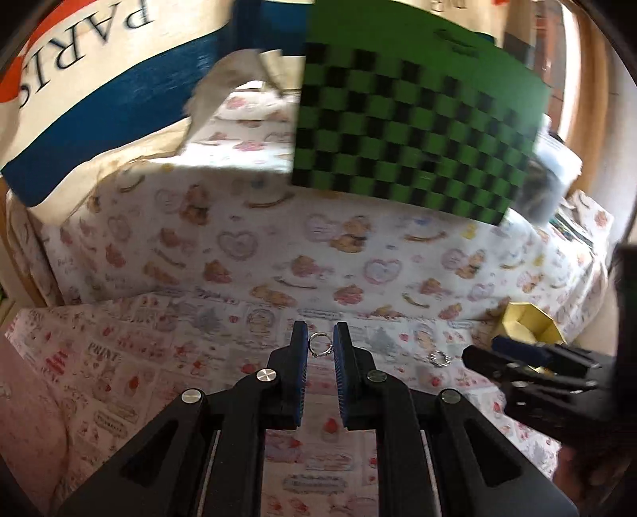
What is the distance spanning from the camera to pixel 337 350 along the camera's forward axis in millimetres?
103

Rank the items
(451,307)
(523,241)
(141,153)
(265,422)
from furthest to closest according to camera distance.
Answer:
(451,307) → (523,241) → (141,153) → (265,422)

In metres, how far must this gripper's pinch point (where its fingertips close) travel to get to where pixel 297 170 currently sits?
0.095

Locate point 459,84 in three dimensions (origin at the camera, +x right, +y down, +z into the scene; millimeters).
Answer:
(83, -106, 95)

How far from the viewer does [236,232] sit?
0.195 m

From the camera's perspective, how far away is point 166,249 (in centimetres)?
20.7

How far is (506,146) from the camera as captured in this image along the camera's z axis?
0.380ft

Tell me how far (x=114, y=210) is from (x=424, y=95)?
0.888 feet

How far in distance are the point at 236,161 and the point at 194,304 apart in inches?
6.01

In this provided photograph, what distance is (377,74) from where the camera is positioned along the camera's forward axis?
99 mm

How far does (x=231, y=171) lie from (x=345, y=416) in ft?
0.559

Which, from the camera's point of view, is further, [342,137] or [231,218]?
[231,218]

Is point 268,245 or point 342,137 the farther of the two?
point 268,245

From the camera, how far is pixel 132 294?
23.9 cm

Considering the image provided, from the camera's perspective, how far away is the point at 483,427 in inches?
1.88

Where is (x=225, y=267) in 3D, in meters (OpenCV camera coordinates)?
(-0.086, 0.002, 0.219)

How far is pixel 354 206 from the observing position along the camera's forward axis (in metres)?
0.179

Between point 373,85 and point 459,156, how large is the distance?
0.071 metres

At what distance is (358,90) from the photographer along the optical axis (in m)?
0.107

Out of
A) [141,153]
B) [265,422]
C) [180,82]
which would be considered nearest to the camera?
[265,422]

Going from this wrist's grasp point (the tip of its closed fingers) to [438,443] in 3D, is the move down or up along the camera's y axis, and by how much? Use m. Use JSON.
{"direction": "down", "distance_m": 0.021}

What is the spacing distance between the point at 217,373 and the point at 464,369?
244 millimetres

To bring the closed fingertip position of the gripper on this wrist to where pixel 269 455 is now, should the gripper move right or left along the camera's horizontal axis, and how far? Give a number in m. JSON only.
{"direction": "left", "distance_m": 0.034}

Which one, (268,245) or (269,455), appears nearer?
(269,455)

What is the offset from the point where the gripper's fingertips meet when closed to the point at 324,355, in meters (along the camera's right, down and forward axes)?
(0.007, 0.045, 0.075)

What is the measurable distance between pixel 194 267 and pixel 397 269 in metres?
0.196

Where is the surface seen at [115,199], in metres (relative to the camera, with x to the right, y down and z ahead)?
(-0.191, -0.063, 0.167)
